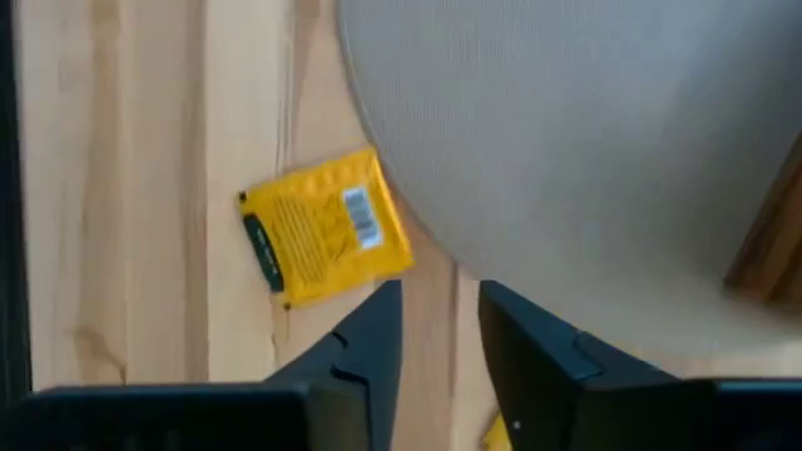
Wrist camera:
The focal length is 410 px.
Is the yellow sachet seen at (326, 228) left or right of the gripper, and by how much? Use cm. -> Left 5.1 cm.
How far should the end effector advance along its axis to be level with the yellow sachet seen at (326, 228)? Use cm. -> 9.5 cm.
